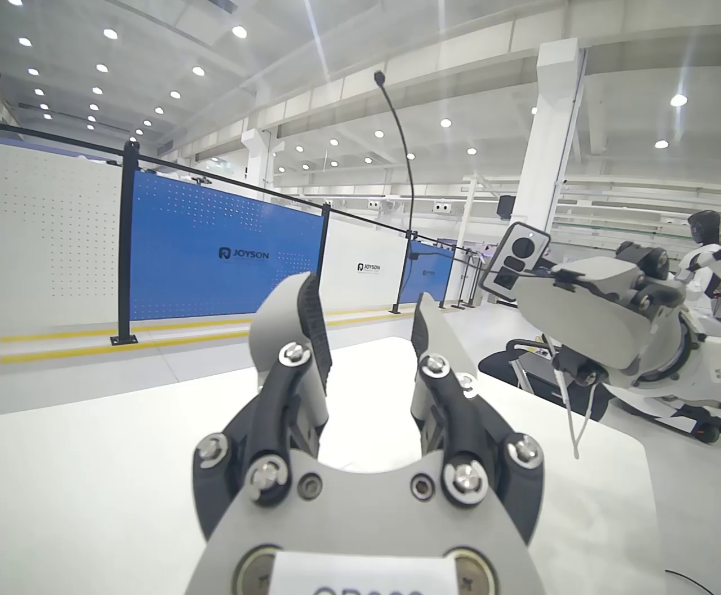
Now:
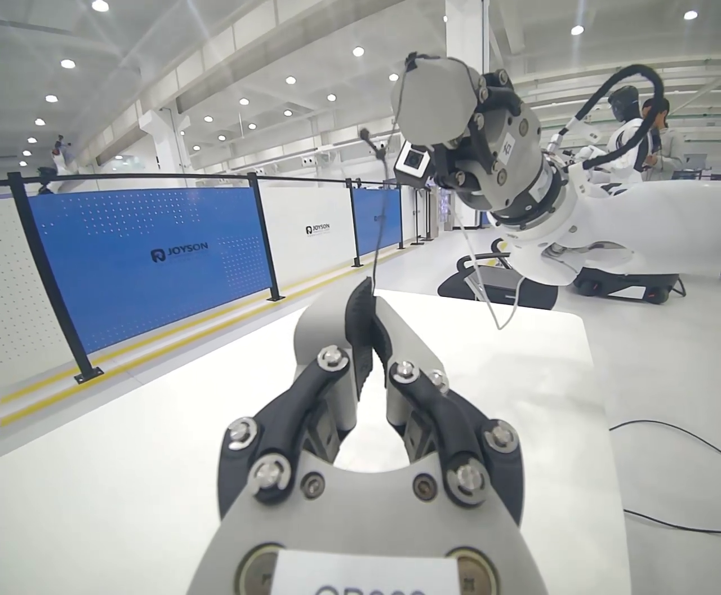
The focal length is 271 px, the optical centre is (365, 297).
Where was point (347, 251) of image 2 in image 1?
[389, 296]
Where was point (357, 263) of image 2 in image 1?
[395, 310]
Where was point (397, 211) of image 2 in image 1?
[447, 271]
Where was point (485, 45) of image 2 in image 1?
[568, 143]
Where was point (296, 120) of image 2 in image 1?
[374, 167]
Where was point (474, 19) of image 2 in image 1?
[563, 116]
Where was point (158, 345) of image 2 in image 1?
[192, 332]
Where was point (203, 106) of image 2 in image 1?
[298, 137]
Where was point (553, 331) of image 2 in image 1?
[613, 450]
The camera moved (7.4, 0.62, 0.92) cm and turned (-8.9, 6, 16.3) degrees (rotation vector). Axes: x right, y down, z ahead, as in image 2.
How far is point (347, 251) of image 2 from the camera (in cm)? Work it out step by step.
Match in image 1: (389, 296)
Lens distortion: small
Without the rotation = (389, 296) rotated by (8.9, -6, -16.3) degrees = (354, 251)
Disparity in x = 354 − 347 = 7 px, too small to triangulate
Depth ≈ 353.4 cm
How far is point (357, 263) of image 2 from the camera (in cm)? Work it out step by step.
Match in image 1: (395, 310)
Lens distortion: small
Without the rotation = (395, 310) rotated by (8.9, -6, -16.3) degrees = (363, 263)
Disparity in x = 363 − 357 = 6 px, too small to triangulate
Depth ≈ 372.4 cm
